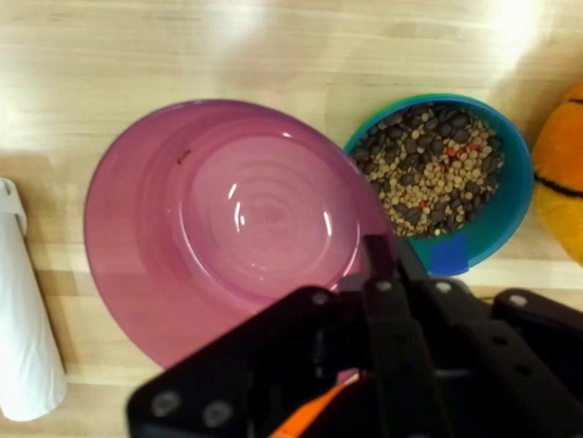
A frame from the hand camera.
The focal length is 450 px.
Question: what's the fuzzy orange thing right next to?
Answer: It's right next to the teal bowl.

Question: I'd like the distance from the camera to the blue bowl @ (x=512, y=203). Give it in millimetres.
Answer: roughly 274 mm

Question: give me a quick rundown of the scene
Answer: A large, mostly empty pink bowl and a smaller teal bowl holding a mix of dark and tan bits sit on a light wood surface. A white cylindrical object is at the left edge and a fuzzy orange and yellow item with dark lines is at the right edge. Black gripper parts cover the bottom of the view.

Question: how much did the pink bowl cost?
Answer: Can't tell the pink bowl's price from a photo.

